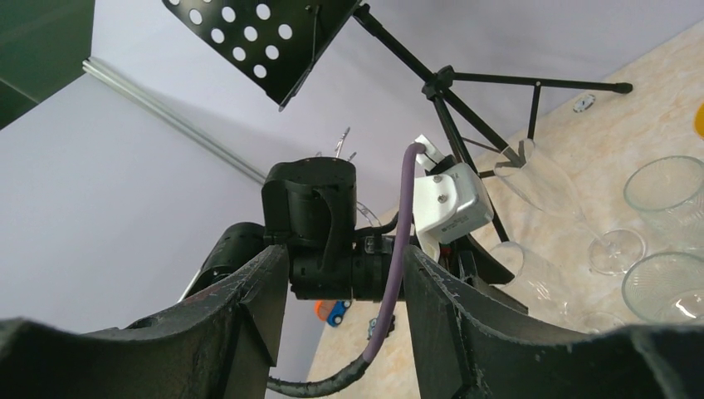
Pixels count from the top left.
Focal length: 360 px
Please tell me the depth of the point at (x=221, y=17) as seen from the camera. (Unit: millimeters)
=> 566 mm.
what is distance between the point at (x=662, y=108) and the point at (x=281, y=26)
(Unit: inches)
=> Close to 23.2 in.
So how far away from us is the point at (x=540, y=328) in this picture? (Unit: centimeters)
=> It's roughly 6.8 cm from the lens.
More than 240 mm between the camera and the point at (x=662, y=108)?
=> Yes
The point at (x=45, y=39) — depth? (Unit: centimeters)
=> Maybe 152.0 cm.
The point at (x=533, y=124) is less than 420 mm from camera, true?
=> No
